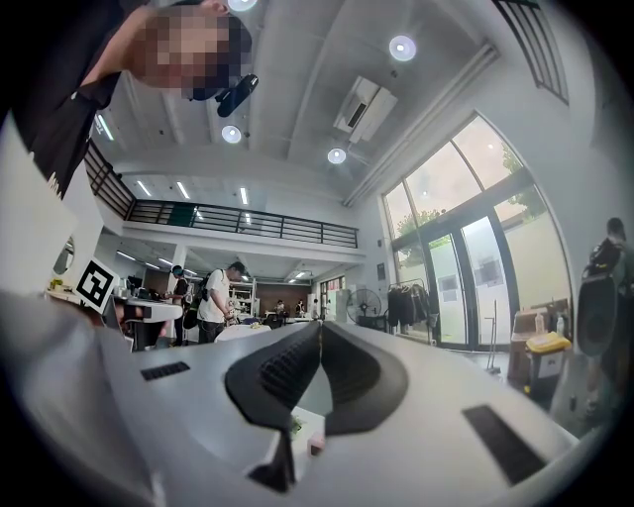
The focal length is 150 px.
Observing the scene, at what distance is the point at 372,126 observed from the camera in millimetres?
3037

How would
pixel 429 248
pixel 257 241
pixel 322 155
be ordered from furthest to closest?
pixel 322 155 → pixel 257 241 → pixel 429 248

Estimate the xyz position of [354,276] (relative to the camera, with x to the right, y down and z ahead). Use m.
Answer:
(1.198, 0.934, 5.237)

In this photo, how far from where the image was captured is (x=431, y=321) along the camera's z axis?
2.378 meters

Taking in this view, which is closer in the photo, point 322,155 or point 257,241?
point 257,241

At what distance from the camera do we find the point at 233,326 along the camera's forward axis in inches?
80.85

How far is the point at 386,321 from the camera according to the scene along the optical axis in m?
3.464

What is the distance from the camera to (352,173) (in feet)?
17.528

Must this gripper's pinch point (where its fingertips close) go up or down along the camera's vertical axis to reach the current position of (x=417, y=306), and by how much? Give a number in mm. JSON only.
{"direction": "down", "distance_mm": 1090}

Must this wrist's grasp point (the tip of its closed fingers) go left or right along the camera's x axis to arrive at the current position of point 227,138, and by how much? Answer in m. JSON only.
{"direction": "left", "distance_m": 2.421}

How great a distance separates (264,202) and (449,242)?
679.4 centimetres

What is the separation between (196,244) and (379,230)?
5.132 m

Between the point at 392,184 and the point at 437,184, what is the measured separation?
4.893 feet

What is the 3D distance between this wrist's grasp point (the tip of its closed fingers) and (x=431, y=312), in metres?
3.762

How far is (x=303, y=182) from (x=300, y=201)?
30.56 inches

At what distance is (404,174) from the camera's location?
3.698m

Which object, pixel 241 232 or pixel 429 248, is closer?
pixel 429 248

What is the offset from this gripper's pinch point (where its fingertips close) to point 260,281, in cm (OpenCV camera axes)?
(-301.0, 148.6, 692.3)

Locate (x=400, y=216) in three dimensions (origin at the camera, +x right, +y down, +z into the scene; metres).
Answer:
(2.253, -0.973, 3.863)

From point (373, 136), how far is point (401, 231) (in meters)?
3.006

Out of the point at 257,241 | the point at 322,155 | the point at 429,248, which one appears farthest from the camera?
the point at 322,155

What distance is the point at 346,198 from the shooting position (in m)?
5.506

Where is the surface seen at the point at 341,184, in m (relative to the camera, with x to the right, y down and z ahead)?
(0.821, -2.652, 5.656)

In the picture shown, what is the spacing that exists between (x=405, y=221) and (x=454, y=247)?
150.5cm

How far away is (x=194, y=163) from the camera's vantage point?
4018 mm

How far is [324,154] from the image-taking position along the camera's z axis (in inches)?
186.55
